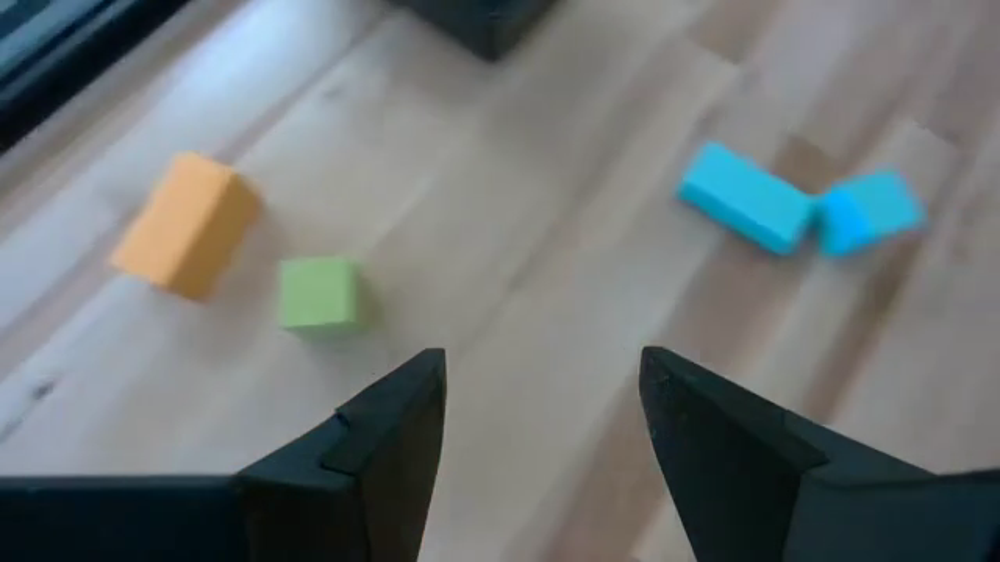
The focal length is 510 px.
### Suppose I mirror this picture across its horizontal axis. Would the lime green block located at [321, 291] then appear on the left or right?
left

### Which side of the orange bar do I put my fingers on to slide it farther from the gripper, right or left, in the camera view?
right

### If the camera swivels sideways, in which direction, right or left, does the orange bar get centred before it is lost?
left

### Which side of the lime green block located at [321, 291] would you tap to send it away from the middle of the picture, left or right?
right

